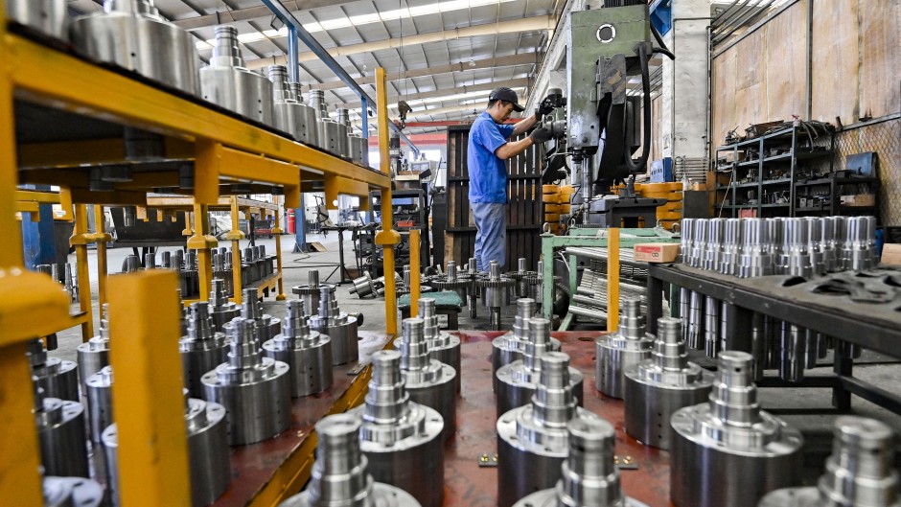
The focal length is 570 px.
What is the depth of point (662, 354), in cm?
150.1
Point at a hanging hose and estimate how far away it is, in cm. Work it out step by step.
Location: (645, 115)
Opposite edges: (636, 172), (643, 44)
Apparent span = √((643 - 636)² + (172 - 44)²) = 128 px
Physical span ≈ 76.8 cm
Distance = focal length · physical span / apparent span = 570 · 76.8 / 128 = 342.0 cm
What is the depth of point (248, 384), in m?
1.49
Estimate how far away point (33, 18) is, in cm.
93.8
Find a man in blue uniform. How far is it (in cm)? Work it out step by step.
Location: (496, 169)
Opposite edges: (480, 268), (509, 88)
Apparent span = √((509 - 480)² + (268 - 88)²) = 182 px
Physical span ≈ 134.4 cm
Distance = focal length · physical span / apparent span = 570 · 134.4 / 182 = 420.9 cm
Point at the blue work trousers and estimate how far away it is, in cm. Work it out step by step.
Location: (490, 234)
Opposite edges: (487, 269), (489, 202)
Apparent span = √((489 - 487)² + (269 - 202)²) = 67 px
Physical span ≈ 50.1 cm
Distance = focal length · physical span / apparent span = 570 · 50.1 / 67 = 426.2 cm
